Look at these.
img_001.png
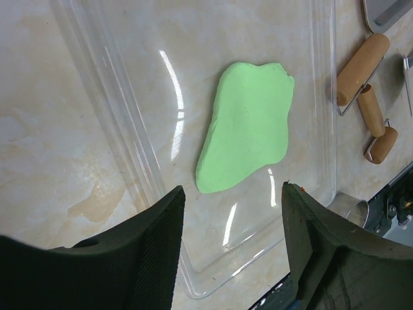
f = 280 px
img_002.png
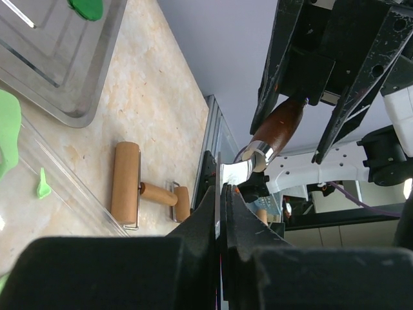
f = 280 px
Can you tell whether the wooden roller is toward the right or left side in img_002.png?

left

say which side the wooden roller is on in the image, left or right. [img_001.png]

right

